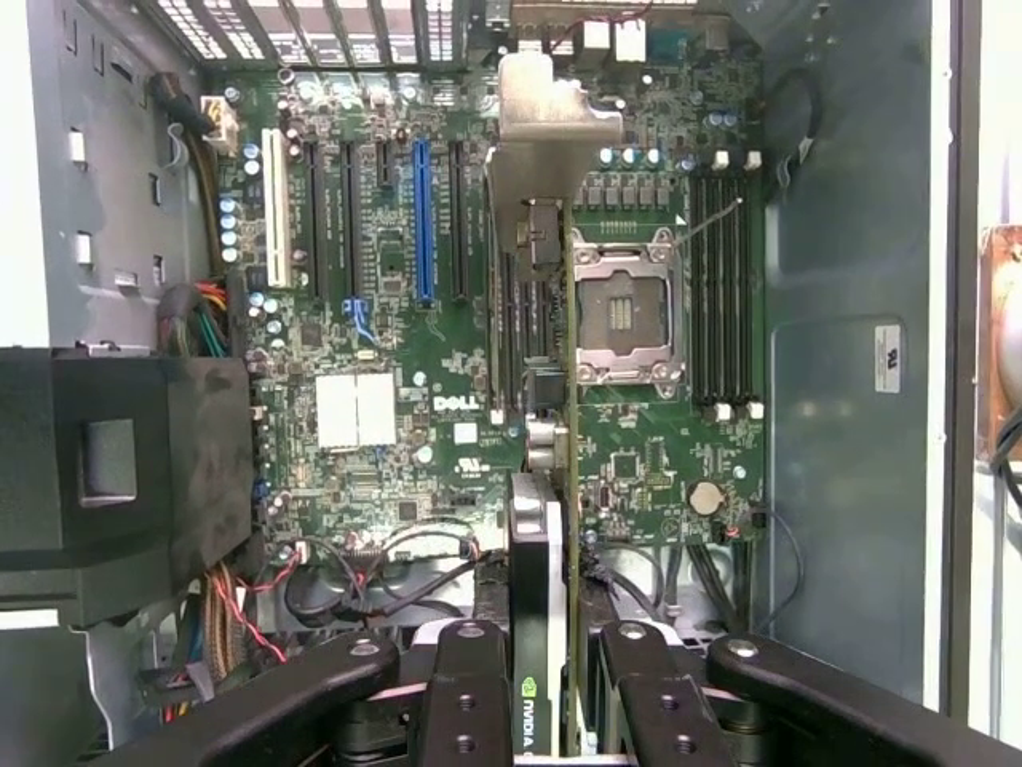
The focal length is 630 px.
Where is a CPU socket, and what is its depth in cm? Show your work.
Position in the image: (629, 283)
Endpoints: (626, 243), (631, 384)
Span in the image = √((631 − 626)² + (384 − 243)²) = 141 px
True span ≈ 8.4 cm
Depth = focal length × true span ÷ span in the image = 630 × 8.4 ÷ 141 = 37.5 cm
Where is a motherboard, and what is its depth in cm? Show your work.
Position in the image: (363, 267)
Endpoints: (230, 299), (760, 285)
Span in the image = √((760 − 230)² + (299 − 285)²) = 530 px
True span ≈ 31.1 cm
Depth = focal length × true span ÷ span in the image = 630 × 31.1 ÷ 530 = 37.0 cm
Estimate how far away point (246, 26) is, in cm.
30.8
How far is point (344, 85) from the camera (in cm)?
35.7
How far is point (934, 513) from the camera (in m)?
0.243
